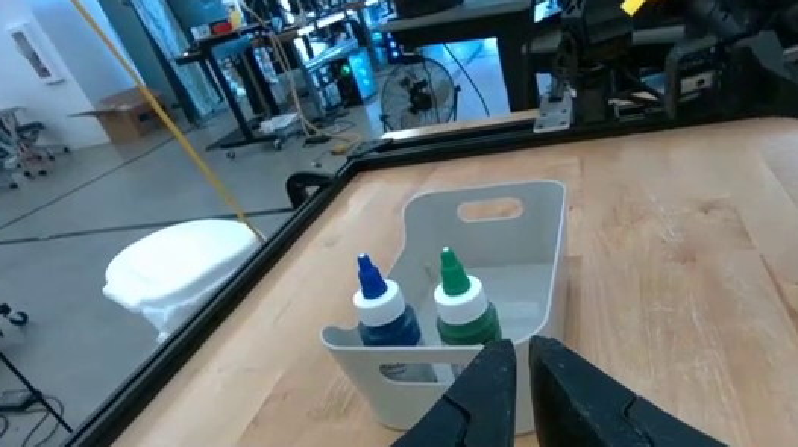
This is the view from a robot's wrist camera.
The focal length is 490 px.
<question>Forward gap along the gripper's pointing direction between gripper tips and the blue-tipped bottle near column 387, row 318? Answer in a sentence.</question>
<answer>Along the gripper's pointing direction, the blue-tipped bottle near column 387, row 318 lies ahead of the fingertips by 6.1 in.</answer>
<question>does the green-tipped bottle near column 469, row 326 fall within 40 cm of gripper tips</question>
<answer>yes</answer>
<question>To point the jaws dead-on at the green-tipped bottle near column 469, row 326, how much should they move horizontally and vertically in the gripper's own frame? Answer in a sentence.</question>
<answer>The in-plane displacement from the gripper axis to the green-tipped bottle near column 469, row 326 amounts to 0.5 in left and 2.6 in down.</answer>
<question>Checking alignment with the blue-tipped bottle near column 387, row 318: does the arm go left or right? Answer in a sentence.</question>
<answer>To line up with the blue-tipped bottle near column 387, row 318, the gripper must shift left.</answer>
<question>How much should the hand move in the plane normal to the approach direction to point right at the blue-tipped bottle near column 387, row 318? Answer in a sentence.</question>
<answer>The sideways and vertical offset from the gripper's axis to the blue-tipped bottle near column 387, row 318 is 2.3 in left and 2.7 in down.</answer>
